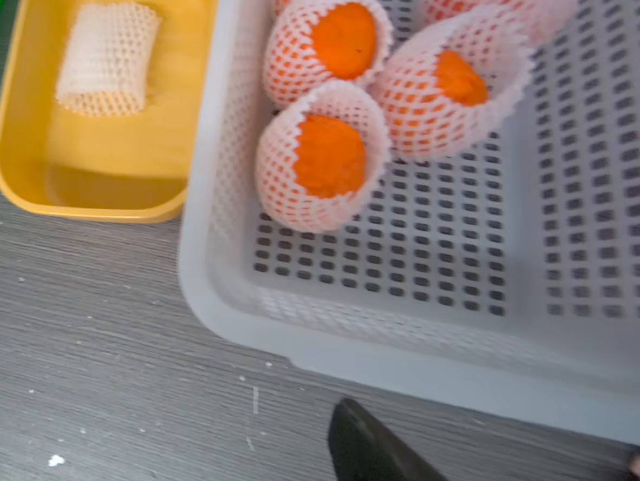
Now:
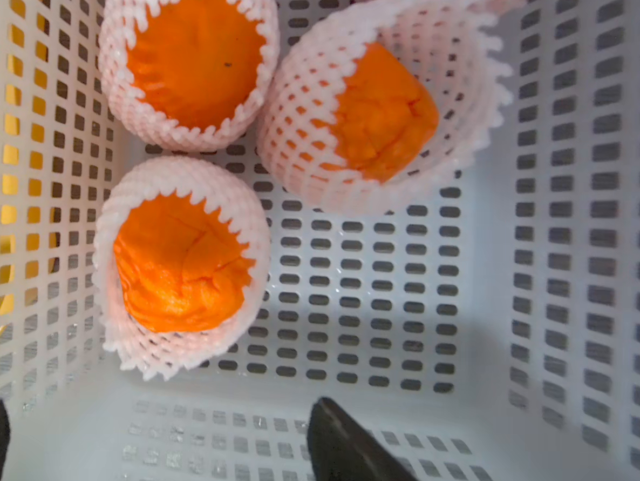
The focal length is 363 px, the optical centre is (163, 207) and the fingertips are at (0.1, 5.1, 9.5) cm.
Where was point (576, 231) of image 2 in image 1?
[584, 187]
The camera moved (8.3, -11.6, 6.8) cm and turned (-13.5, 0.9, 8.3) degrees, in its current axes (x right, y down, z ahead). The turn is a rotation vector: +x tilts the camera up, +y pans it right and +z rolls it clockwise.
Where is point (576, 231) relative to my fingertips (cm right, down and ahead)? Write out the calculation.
In image 1: (584, 187)
Lens distortion: small
With the camera's turn undone = (584, 187) rotated by (13.5, -0.9, -8.3) degrees = (583, 35)
Shift in y = 35 - 231 = -196 px
Pixels from centre = 35 - 207 = -172 px
Depth = (focal length * move down - pixels from centre * move ahead) / shift = (363 * (-11.6) - (-172) * 6.8) / (-196) = (-4210.8 - (-1169.6)) / (-196) = -3041.2 / (-196) = 15.5 cm
Right of the camera = (x - centre x) * depth / focal length = (576 - 163) * 15.5 / 363 = 17.6 cm
Down from the camera = (y - centre y) * depth / focal length = (231 - 207) * 15.5 / 363 = 1.0 cm
Offset = (right, down, depth) - fingertips = (17.6, 1.0, 15.5) - (0.1, 5.1, 9.5) = (17.5, -4.1, 6.0) cm
Would closing now pinch that exact spot? no
